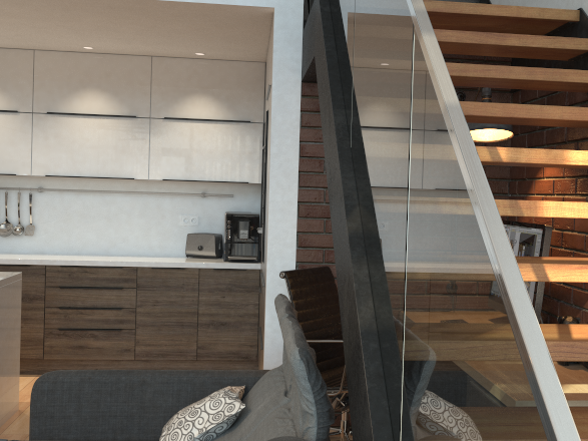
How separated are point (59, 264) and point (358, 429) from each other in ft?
16.1

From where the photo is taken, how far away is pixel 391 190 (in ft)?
6.56

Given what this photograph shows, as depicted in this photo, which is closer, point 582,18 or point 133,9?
point 582,18

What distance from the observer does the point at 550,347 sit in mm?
2159

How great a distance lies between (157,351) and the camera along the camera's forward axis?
22.1ft

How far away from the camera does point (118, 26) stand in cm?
571

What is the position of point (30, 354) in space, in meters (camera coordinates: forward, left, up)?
(6.68, 1.90, -0.97)

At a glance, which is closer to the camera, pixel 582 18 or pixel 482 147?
pixel 482 147

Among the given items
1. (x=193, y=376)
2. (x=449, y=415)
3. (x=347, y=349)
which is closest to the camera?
(x=449, y=415)

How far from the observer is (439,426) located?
1.44 metres

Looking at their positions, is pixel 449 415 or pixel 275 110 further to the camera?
pixel 275 110

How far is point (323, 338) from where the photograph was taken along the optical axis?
4.65 meters

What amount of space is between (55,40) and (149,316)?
2.08m

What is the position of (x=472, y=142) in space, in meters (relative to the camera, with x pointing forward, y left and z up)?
(1.34, -0.27, 0.12)

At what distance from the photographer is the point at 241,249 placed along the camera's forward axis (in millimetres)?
6856

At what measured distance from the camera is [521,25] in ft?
13.4

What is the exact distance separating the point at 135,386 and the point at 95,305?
3190 mm

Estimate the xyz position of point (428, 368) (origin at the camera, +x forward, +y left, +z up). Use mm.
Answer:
(1541, -235, -259)

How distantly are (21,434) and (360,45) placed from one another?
345cm

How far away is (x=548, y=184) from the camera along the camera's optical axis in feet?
14.2

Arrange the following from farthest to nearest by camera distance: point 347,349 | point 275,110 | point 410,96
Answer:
1. point 275,110
2. point 347,349
3. point 410,96

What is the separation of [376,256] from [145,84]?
198 inches

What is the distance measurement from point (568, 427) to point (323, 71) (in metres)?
2.68
